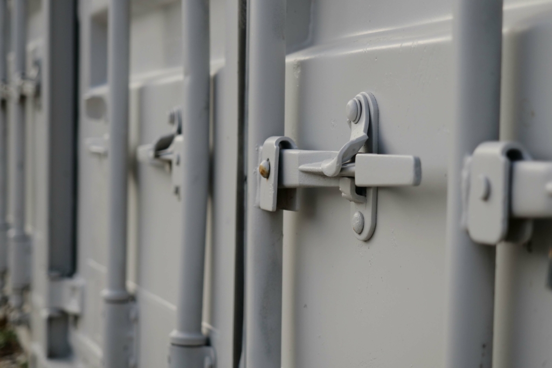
Comparing how far the spot at (x=155, y=225) and the spot at (x=350, y=234) are from the camera, the farther is the spot at (x=155, y=225).
The steel latch assembly at (x=337, y=168) lies at roughly 42.1 inches from the camera.
The photo places the spot at (x=263, y=208) at a depth of 46.6 inches.
The spot at (x=321, y=23) is at a depth of 47.6 inches.
Measured point to point, the steel latch assembly at (x=337, y=168) and the spot at (x=321, y=23) are 9.4 inches apart.
The straight-line distance between the spot at (x=155, y=225) and the spot at (x=350, y=234) is 21.8 inches.
